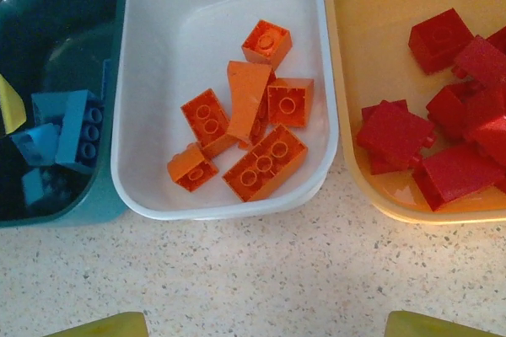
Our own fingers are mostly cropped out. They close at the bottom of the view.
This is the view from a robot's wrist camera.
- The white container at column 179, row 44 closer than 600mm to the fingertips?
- yep
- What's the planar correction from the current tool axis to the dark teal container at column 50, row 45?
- left: 237mm; up: 71mm
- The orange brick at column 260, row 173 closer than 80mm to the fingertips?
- nope
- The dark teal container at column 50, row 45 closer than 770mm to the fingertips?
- yep
